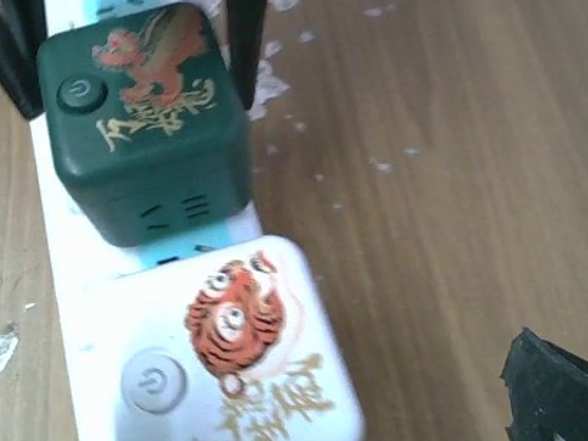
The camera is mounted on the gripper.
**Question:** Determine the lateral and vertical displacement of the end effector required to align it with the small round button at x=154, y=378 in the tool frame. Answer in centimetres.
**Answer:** It's 2.0 cm left and 2.5 cm down in the gripper's frame.

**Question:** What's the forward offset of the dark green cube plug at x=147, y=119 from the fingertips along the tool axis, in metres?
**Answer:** 0.078 m ahead.

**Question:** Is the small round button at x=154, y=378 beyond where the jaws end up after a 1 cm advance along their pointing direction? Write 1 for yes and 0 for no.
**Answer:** 1

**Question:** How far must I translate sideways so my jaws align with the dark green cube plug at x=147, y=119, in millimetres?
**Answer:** Probably 27 mm left.

